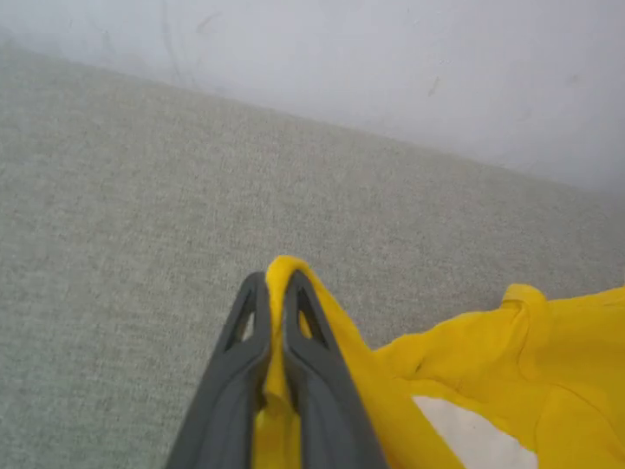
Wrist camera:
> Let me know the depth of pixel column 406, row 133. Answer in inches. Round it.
About 19 inches
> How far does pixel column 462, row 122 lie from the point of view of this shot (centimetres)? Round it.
About 46 centimetres
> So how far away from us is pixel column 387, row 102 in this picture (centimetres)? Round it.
About 44 centimetres
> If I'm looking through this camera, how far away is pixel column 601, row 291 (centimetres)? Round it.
About 27 centimetres
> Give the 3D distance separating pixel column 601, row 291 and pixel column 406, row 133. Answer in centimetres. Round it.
About 26 centimetres
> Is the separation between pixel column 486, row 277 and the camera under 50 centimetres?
Yep
